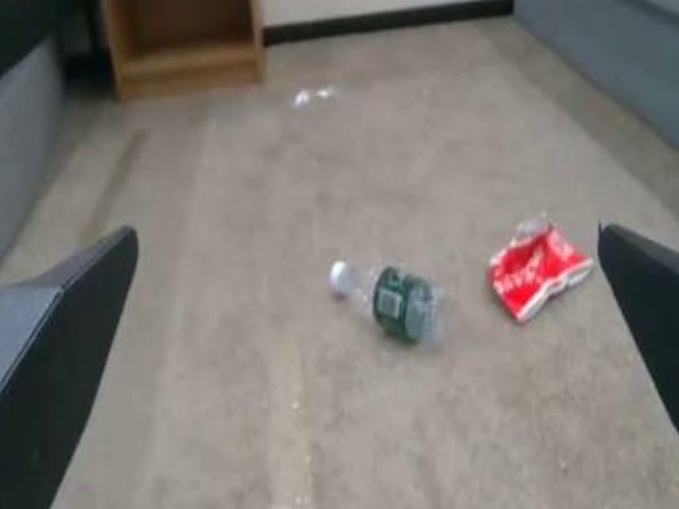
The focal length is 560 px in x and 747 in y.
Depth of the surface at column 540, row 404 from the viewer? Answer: 24.8 inches
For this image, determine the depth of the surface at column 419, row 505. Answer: 21.6 inches
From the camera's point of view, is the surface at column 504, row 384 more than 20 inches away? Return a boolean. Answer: True
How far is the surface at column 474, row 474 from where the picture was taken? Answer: 22.4 inches
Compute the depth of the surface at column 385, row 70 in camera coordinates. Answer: 60.5 inches
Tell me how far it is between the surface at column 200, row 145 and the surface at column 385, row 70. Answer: 22.3 inches
